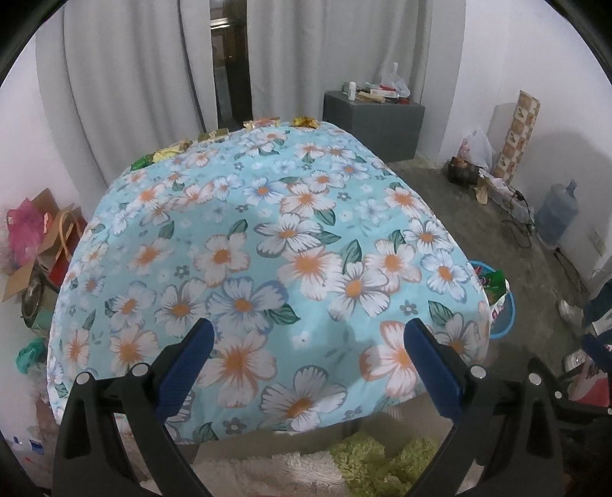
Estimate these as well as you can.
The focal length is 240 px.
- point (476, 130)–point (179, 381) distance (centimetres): 196.2
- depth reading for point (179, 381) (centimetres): 7.1
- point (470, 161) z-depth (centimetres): 123.4
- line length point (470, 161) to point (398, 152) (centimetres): 55.2
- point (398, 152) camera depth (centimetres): 129.3
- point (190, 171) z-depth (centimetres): 38.2
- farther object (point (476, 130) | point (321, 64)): point (476, 130)
